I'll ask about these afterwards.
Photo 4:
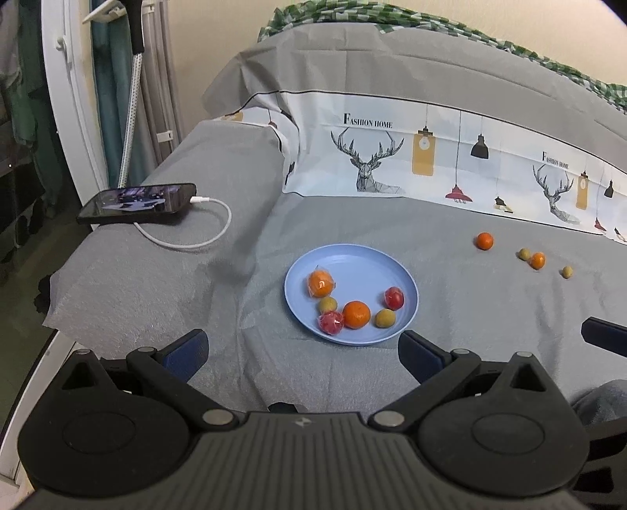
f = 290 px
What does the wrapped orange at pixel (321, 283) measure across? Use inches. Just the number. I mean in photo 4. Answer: 1.6
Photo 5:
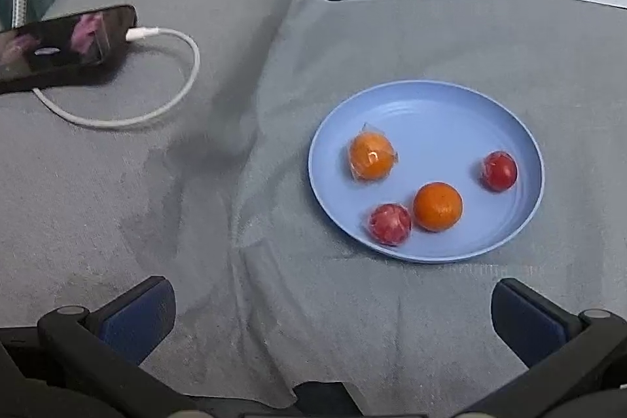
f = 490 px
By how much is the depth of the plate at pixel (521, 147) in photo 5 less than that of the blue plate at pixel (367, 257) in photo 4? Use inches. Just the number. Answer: 2.9
